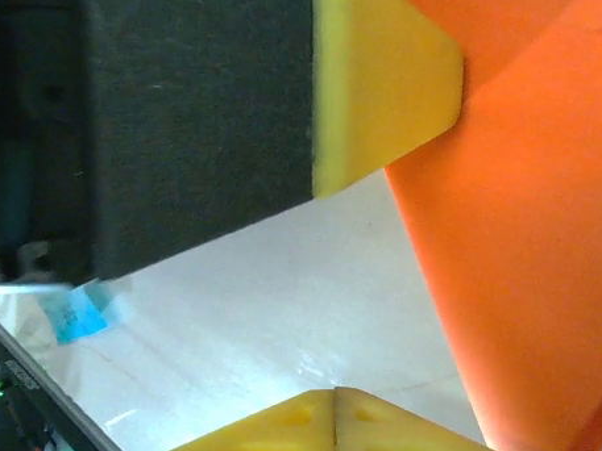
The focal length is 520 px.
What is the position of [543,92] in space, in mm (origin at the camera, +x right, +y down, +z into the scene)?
(43, -23, 89)

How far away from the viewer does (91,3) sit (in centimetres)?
6.6

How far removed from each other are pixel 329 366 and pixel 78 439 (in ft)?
0.771

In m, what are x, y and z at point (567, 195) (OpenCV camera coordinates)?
(0.047, -0.005, 0.090)

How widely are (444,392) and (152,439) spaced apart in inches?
6.86

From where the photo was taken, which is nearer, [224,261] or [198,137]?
[198,137]

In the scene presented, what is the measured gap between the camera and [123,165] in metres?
0.071

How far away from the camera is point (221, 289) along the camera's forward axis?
0.174 meters

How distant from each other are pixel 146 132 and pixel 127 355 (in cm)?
19.3

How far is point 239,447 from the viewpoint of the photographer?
71mm

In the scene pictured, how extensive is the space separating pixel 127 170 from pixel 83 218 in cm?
1.5

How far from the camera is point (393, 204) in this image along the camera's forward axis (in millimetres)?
117

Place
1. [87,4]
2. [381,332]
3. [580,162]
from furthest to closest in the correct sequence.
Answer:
[381,332] → [580,162] → [87,4]

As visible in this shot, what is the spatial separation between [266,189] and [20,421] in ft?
1.132

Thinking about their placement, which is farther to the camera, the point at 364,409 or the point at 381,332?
the point at 381,332

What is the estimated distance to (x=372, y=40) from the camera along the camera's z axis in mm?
76

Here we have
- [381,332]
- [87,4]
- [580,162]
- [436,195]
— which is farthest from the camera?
[381,332]

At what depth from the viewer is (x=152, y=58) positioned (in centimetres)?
6.9

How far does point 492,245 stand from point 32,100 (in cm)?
8.4

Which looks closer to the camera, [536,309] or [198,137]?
[198,137]

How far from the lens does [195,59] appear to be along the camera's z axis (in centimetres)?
7.0

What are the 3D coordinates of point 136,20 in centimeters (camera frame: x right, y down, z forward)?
(-2.1, -2.6, 6.7)

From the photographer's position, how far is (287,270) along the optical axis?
0.487 feet
